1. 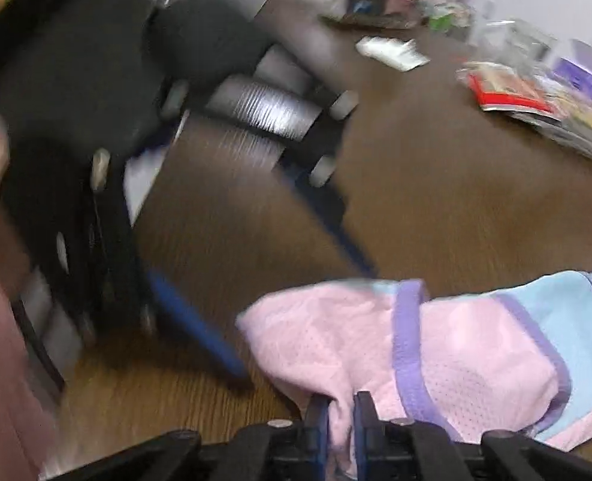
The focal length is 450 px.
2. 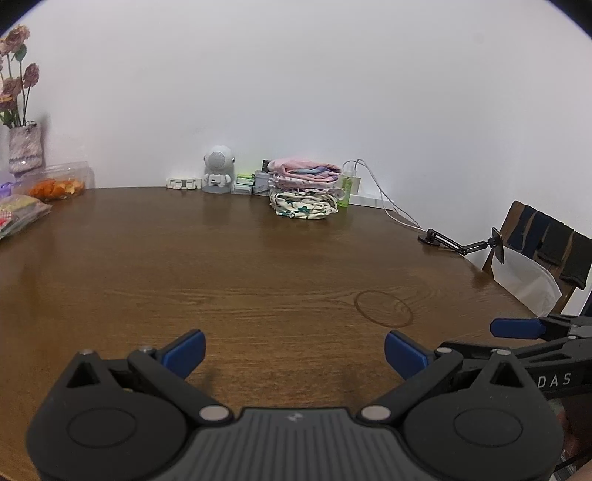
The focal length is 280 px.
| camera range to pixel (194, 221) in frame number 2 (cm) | 49 |
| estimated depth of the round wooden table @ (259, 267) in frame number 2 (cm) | 37 |
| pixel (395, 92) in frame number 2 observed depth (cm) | 73 |
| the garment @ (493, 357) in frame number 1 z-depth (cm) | 18 |
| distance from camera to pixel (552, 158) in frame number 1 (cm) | 48 |
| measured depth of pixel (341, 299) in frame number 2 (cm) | 33 |
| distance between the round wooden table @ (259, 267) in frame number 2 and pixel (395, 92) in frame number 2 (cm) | 77 |
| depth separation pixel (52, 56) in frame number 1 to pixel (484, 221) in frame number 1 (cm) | 19 |
